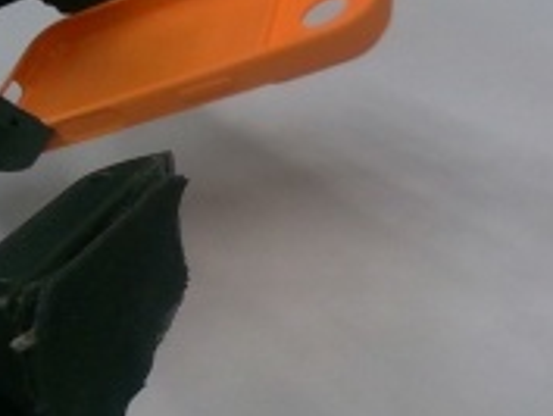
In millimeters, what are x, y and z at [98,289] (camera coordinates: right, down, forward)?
(-18, 8, 76)

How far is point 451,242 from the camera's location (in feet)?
0.893

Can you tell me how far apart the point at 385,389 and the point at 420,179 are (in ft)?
0.348

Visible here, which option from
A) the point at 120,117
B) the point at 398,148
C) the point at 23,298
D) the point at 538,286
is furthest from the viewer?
the point at 398,148

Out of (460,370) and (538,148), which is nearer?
(460,370)

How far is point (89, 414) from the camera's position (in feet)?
0.248

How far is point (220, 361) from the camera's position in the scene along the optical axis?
261 millimetres

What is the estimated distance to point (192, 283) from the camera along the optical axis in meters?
0.294

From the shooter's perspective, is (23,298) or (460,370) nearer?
(23,298)

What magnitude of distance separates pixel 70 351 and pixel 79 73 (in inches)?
8.23

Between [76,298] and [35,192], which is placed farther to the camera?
[35,192]

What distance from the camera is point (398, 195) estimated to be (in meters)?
0.300

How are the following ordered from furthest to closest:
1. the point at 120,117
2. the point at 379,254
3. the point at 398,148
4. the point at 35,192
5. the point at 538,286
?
the point at 35,192
the point at 398,148
the point at 379,254
the point at 538,286
the point at 120,117

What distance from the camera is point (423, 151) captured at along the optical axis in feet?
1.042

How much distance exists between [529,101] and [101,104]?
211 millimetres

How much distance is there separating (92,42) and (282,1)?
87 millimetres

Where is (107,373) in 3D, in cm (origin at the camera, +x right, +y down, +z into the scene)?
(-1.8, 1.8, 7.9)

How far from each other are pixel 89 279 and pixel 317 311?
0.197 metres

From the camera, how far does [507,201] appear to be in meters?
0.280

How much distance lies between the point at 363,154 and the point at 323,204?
0.037 m

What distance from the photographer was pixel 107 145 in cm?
38.6

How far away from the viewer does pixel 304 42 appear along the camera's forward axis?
0.614ft

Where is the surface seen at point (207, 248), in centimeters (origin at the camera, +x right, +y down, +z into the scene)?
(-2.8, 1.7, 30.6)
